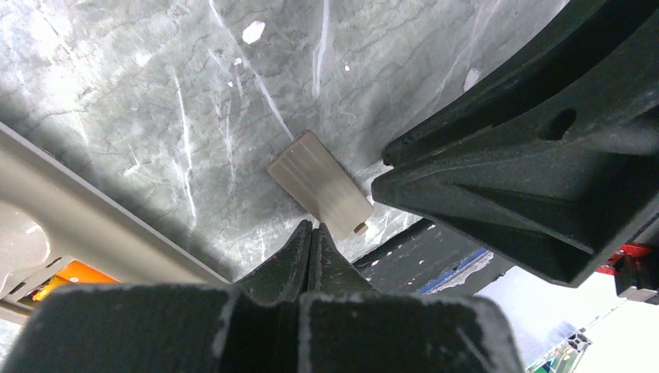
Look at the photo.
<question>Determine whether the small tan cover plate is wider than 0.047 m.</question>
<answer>no</answer>
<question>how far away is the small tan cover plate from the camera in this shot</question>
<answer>around 0.148 m</answer>
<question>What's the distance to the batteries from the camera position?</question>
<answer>around 0.103 m</answer>
